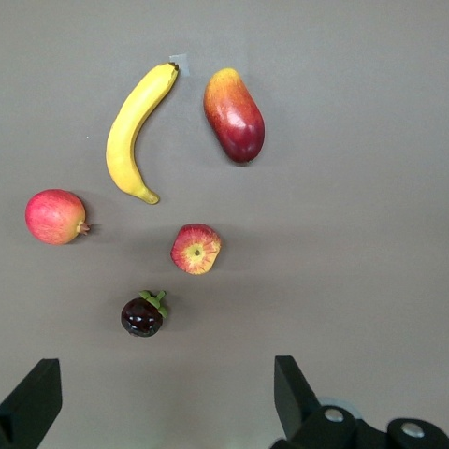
From this vantage point, how far off is the oblong red-yellow fruit at (234, 114) in cm?
~45.1 centimetres
Give me the depth of the pinkish-red round fruit at (56, 215). In cm, please.
~47.5 centimetres
distance from fingertips to the green stem at (154, 301) in cm?
~37.5 centimetres
how much to move the arm left or right and up or down so it lines up with the oblong red-yellow fruit at (234, 114)
In cm, please.
6.1 centimetres to the right, 17.8 centimetres up
For alignment with the pinkish-red round fruit at (56, 215), how should the TCP move sideways and vertically in the tool frame in cm?
16.9 centimetres to the left, 5.2 centimetres up
How far does the arm still need to advance before the fingertips are even with the yellow banana at (136, 131) in cm?
~33.9 centimetres
Vertically, in the tool's frame, how far is it from the tool tip's line to the yellow banana at (136, 131) in cm?
16.4 centimetres up
What left-right and up-down translation of the end effector aligns it with the apple at (196, 249), leaving depth alone in cm?
1.5 centimetres to the right, 0.7 centimetres up
